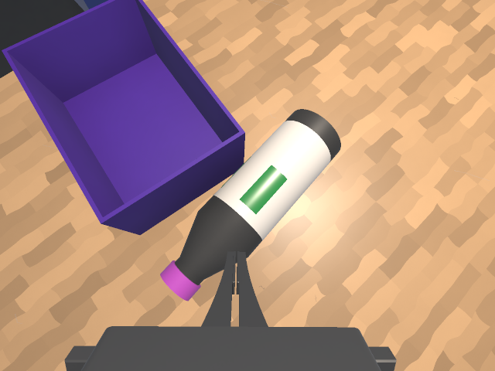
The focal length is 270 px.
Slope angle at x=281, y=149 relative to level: 18°
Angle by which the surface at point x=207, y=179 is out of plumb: 0°
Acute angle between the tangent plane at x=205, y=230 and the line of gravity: 60°
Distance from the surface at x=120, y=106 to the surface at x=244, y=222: 18.6 centimeters
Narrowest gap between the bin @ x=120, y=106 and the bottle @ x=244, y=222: 0.5 centimeters
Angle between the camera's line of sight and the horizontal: 74°
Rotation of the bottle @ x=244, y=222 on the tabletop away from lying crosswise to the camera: 48°
